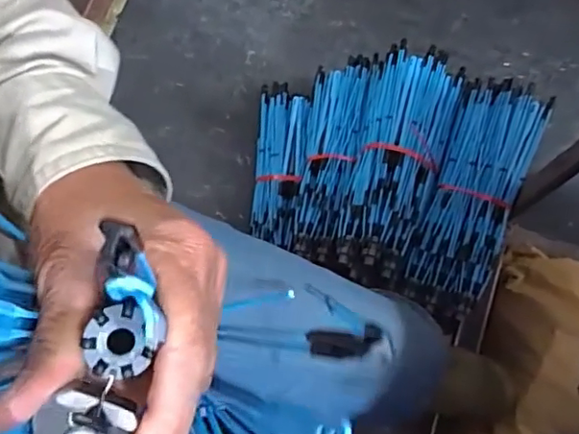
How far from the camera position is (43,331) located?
17.9cm

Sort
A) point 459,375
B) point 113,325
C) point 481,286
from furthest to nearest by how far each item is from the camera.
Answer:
point 459,375, point 481,286, point 113,325

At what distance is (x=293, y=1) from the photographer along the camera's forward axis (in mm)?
1118

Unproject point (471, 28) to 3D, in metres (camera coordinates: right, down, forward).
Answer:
(0.354, -0.366, 1.090)

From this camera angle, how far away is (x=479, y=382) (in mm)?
774

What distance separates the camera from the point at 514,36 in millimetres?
1085

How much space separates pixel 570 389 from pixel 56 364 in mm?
749

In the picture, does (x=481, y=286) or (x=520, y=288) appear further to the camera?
(x=520, y=288)

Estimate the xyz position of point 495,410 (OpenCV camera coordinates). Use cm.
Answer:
(27.3, 25.6, 74.3)

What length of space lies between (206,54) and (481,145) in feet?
1.904

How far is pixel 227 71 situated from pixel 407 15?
14.56 inches

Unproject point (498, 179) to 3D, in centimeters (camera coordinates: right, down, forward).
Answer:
(27.6, -5.0, 74.1)

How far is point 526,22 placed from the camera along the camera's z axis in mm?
1090

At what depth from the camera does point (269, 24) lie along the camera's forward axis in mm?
1099

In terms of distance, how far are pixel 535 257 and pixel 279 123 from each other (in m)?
0.462

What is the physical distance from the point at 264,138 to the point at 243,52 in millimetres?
209

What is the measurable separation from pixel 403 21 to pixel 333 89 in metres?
0.326

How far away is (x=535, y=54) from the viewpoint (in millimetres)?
1074

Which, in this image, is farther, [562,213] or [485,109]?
[562,213]

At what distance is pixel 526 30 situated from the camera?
42.75 inches

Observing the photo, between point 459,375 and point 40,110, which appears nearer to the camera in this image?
point 40,110

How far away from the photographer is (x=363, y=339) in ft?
1.448

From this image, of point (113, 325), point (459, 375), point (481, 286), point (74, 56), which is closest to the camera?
point (113, 325)
